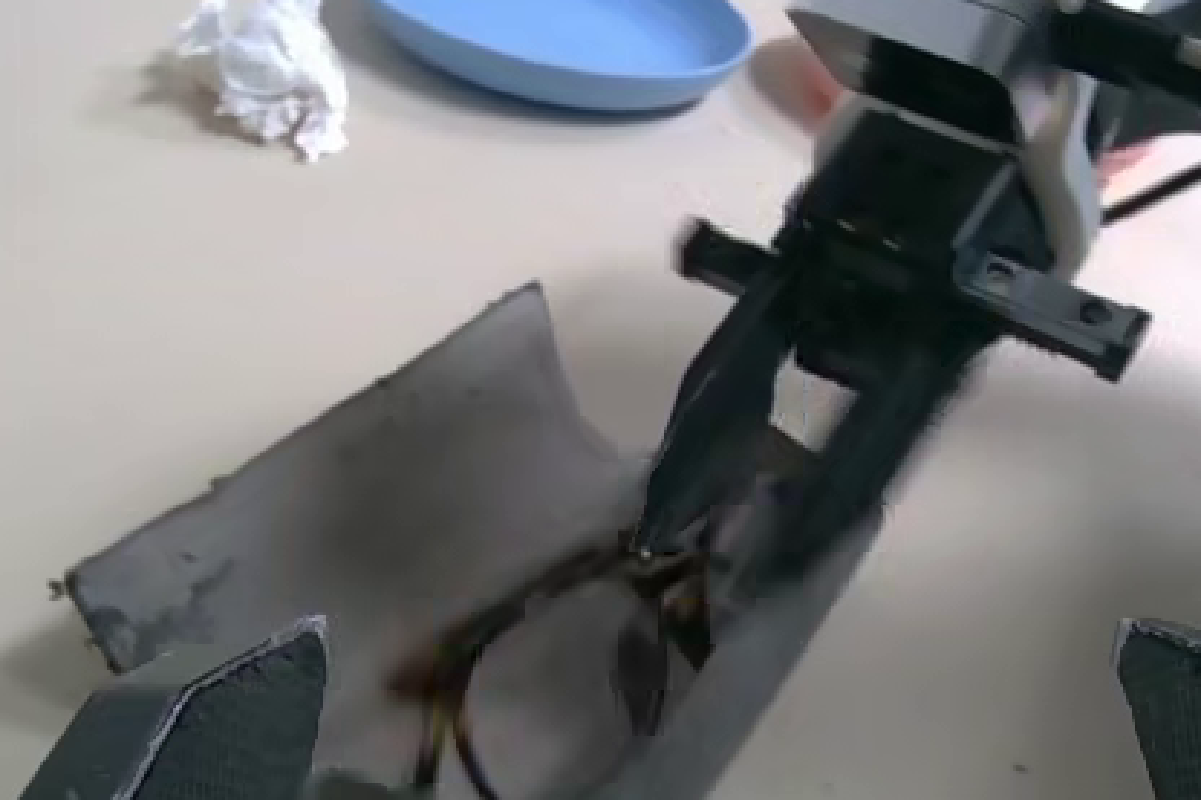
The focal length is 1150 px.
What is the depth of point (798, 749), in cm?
25.7
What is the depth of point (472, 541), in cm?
27.8
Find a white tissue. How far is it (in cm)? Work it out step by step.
Pixel: (275, 67)
Endpoints: (215, 91), (334, 54)
Size in pixels = sqrt((334 - 215)^2 + (91 - 54)^2) = 125 px
Physical size ≈ 4.6 cm
Distance = focal length * physical size / size in pixels = 1150 * 4.6 / 125 = 42.3 cm
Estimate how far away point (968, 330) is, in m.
0.243
